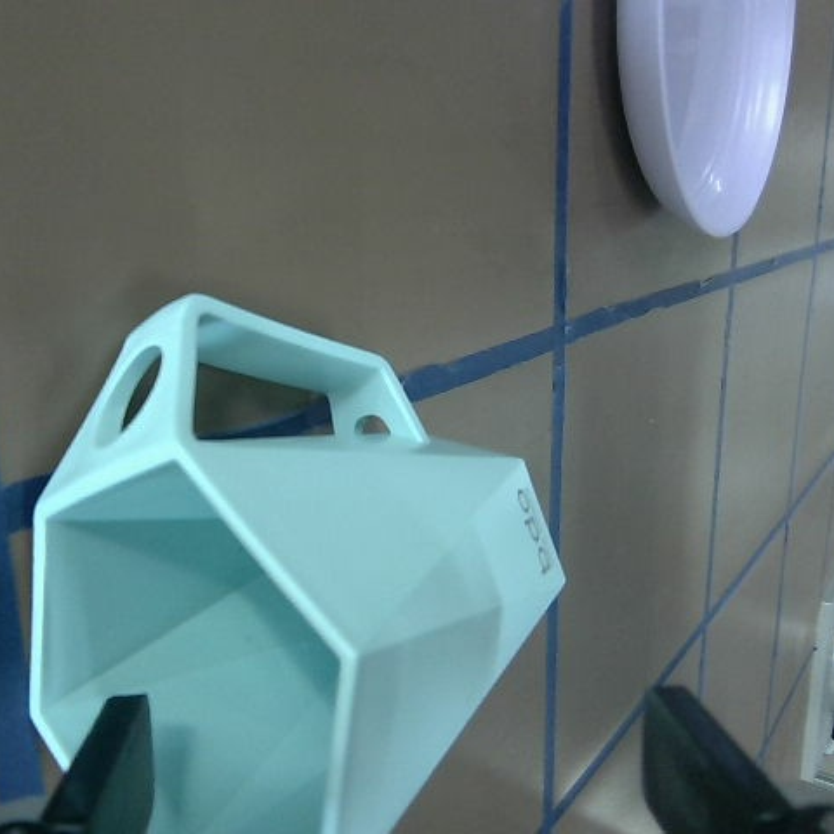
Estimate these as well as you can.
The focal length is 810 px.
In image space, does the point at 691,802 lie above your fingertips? no
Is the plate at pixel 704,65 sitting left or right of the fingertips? right
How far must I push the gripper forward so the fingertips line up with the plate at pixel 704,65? 272 mm
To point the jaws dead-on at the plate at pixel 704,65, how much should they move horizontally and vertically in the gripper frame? right: 175 mm, up: 208 mm
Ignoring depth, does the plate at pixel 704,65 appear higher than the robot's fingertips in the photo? yes
